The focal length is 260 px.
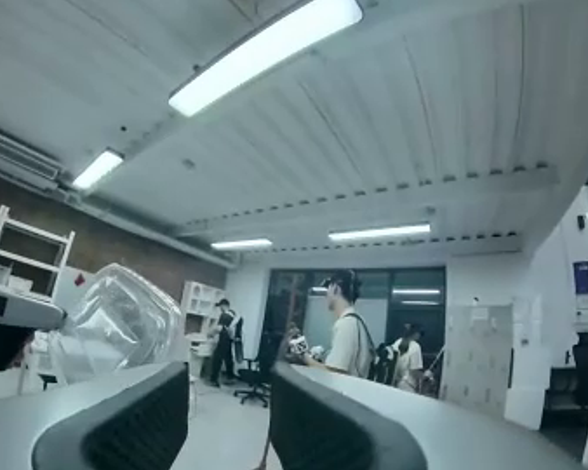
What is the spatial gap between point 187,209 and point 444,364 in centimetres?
455.0

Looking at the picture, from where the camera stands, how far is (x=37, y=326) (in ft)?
0.57

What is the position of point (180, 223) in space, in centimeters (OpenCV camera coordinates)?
(-217.0, -22.4, 473.6)

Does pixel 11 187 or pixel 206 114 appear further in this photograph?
pixel 11 187

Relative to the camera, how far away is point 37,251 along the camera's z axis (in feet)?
9.07

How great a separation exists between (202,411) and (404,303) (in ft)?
12.01

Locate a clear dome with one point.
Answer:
[103,314]

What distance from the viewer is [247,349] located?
5.23 metres

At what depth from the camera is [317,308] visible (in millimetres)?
5381

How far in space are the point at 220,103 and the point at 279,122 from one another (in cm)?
61.6

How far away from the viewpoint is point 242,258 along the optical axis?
580.5cm

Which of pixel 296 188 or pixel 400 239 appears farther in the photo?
pixel 400 239

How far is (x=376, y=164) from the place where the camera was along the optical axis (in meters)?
2.63

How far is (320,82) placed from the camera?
176.1 centimetres

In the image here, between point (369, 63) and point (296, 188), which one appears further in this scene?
point (296, 188)

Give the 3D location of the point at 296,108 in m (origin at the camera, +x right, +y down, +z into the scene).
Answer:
(0.051, -0.997, 2.013)

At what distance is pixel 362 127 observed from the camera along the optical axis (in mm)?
2173

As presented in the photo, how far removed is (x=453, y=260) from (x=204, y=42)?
4.55 metres
